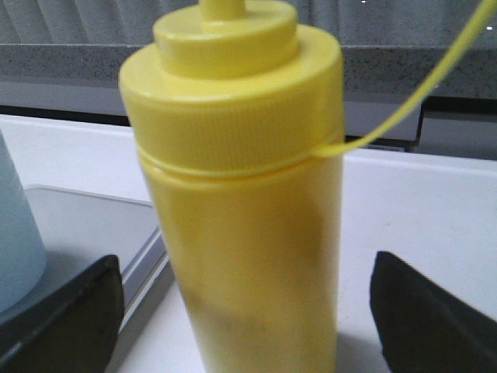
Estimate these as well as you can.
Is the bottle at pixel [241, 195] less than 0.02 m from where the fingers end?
no
